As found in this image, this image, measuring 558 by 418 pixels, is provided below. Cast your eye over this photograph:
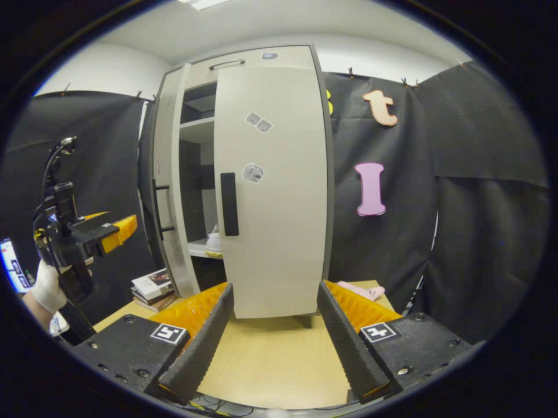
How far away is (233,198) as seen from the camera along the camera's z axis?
1.240ft

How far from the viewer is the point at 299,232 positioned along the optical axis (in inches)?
16.71

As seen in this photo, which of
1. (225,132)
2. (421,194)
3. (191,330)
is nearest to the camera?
(191,330)

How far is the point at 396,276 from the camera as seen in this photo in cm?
92.9

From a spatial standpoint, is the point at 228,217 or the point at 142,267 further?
the point at 142,267

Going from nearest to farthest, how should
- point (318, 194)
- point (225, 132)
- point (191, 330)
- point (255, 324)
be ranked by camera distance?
point (191, 330), point (225, 132), point (318, 194), point (255, 324)

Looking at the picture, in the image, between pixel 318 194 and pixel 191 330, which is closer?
pixel 191 330

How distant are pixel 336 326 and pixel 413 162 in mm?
1077

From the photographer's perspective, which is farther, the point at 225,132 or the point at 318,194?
the point at 318,194

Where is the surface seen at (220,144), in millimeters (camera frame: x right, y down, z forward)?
(-124, -159, 364)

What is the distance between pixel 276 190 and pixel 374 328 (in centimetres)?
35.8

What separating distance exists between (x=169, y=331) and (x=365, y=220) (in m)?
1.02

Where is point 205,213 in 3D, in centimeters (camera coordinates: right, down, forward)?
(-31.9, 2.3, 76.6)

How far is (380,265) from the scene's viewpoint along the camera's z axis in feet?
3.10

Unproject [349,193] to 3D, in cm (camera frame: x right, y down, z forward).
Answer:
(37.1, -9.3, 93.4)

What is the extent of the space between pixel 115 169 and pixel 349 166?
133.0cm

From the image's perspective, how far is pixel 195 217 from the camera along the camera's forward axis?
703mm

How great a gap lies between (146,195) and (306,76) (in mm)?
1116

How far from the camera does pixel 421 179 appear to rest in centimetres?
80.4

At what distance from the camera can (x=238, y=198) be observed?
39.2cm

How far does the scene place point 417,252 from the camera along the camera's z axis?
0.87 metres

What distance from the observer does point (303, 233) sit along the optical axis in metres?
0.43

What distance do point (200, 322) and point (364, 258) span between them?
106.0cm
